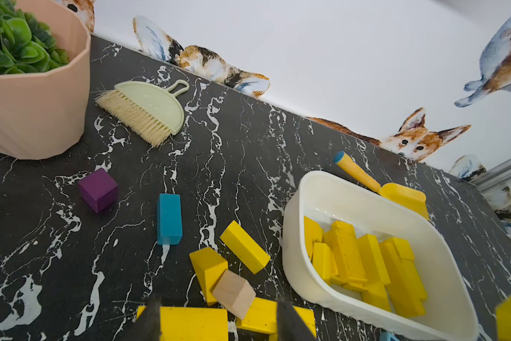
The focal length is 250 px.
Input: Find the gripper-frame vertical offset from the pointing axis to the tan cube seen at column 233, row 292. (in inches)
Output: down 4.7 in
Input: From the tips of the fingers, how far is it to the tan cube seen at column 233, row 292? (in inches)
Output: 6.3 in
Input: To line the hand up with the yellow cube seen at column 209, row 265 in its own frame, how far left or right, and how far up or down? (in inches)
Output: left 0.4 in; down 4.4 in
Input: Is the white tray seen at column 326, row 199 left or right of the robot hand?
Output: right
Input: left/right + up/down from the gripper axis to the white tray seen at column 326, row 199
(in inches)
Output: right 6.3 in; down 4.3 in
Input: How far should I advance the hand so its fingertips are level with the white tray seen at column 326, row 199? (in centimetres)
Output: 25.4 cm
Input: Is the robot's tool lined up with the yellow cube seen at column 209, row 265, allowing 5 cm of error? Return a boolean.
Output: false
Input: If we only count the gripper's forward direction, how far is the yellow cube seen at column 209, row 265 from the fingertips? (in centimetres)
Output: 13.3 cm
